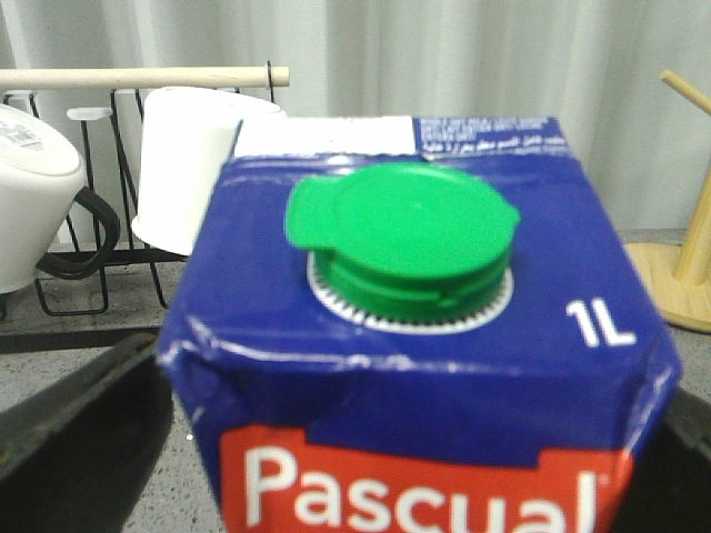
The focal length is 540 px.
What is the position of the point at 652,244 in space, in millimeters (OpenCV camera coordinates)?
(269, 3, 499)

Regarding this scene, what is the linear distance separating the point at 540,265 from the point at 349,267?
2.9 centimetres

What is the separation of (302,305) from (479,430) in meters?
0.028

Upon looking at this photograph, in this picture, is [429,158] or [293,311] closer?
[293,311]

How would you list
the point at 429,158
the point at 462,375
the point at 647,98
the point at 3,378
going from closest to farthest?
the point at 462,375, the point at 429,158, the point at 3,378, the point at 647,98

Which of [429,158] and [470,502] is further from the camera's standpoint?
[429,158]

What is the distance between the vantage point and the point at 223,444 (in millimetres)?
73

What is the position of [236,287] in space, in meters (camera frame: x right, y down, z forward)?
(-0.017, 0.006, 0.078)

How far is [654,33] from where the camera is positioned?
0.513 m

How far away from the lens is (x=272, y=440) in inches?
2.84

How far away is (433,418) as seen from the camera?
69 millimetres

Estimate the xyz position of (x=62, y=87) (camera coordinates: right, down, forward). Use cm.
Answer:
(-19.6, -10.3, 36.7)

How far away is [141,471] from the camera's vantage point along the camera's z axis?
8.9 cm

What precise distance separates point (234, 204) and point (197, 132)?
228mm

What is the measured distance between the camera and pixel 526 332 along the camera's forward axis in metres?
0.071

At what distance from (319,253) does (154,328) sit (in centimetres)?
34.0

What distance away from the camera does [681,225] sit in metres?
0.602

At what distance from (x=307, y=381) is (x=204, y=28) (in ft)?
1.545

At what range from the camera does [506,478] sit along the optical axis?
0.070m

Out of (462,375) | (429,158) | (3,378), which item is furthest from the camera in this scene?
(3,378)

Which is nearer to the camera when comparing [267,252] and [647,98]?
[267,252]

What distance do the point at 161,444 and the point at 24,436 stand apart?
0.107 ft

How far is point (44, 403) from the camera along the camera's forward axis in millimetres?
73
